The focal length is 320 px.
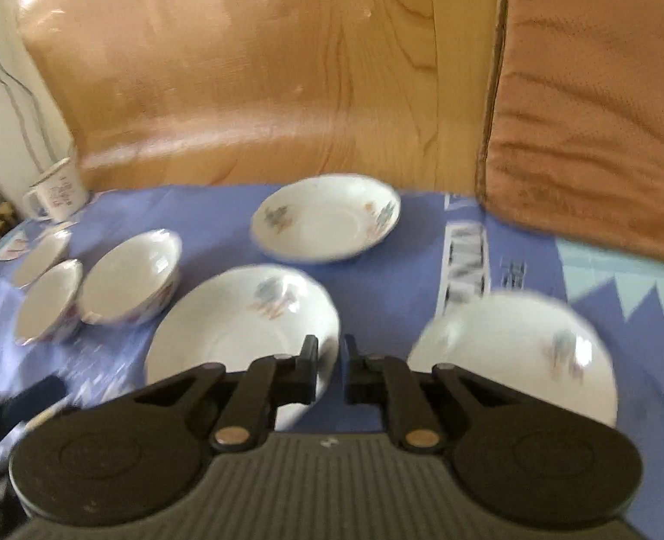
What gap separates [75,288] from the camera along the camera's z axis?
201mm

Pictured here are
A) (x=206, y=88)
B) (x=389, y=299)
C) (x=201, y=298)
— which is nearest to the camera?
(x=201, y=298)

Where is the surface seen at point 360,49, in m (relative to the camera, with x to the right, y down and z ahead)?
(0.030, -0.219, 0.266)

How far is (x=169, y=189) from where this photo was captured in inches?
14.43

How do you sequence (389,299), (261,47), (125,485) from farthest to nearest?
1. (261,47)
2. (389,299)
3. (125,485)

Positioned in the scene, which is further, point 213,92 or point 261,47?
point 213,92

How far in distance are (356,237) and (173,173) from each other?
1.048 ft

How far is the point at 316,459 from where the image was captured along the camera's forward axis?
0.05m

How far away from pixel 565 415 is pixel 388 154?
1.019 ft

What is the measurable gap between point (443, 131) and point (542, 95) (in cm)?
11.4

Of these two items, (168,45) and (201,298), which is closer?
(201,298)

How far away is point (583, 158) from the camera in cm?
23.5

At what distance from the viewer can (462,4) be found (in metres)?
0.20

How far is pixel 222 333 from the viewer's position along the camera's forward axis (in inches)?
6.72

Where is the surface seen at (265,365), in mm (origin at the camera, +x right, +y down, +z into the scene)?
(-19, 27, 86)

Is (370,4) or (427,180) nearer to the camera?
(370,4)

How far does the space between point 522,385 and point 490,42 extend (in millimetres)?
287

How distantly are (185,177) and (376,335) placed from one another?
1.173 ft

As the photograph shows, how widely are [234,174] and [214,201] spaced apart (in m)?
0.07

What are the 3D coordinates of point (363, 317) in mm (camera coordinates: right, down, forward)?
(19, 28, 189)

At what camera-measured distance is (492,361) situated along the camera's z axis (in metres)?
0.15

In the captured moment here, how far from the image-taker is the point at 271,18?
0.26 metres

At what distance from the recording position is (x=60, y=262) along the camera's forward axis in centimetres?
24.0
